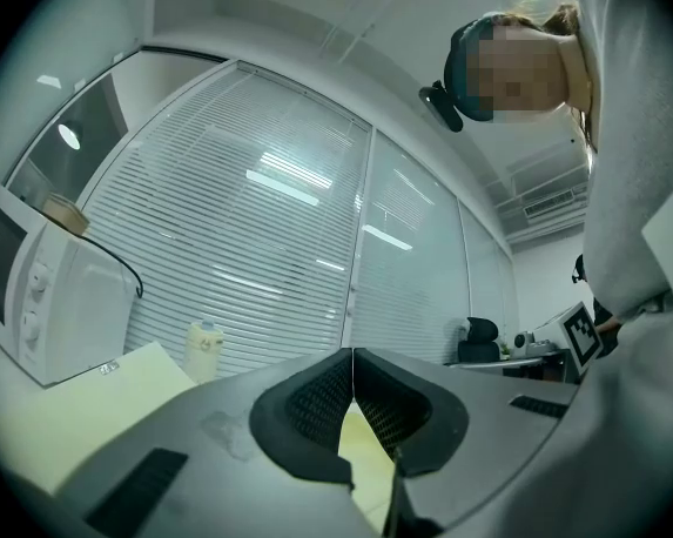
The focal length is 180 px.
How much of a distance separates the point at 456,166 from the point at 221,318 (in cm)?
273.5

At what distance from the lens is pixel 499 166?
1.808m

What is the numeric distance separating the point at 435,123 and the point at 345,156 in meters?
1.913

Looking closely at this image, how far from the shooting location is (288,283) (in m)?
0.624

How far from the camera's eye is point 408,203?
1.064 metres

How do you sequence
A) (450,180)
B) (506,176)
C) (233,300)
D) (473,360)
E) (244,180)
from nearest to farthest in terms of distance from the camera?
(233,300) → (244,180) → (473,360) → (450,180) → (506,176)

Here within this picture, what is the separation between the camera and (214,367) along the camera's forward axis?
0.350m

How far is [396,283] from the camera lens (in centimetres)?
85.6

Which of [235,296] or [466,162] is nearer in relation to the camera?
[235,296]

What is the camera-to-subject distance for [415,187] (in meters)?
1.163

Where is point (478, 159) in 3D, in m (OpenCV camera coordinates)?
(2.090, -1.628, 1.883)

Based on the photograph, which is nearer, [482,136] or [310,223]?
[310,223]

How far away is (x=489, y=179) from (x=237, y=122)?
3.388 m

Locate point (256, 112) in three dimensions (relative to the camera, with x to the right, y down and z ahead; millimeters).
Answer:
(-432, -807, 695)

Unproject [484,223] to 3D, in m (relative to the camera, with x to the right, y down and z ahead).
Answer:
(1.903, -0.573, 1.809)

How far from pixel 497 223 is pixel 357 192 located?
2.955 m

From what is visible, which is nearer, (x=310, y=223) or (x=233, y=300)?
(x=233, y=300)

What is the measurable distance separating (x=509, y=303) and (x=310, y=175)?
2.890 meters

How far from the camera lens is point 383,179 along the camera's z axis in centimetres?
100.2

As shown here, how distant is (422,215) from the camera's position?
3.644 feet

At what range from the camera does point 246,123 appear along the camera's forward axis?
2.157 ft

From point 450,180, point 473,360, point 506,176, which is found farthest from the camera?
point 506,176

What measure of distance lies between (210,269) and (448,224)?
5.187ft
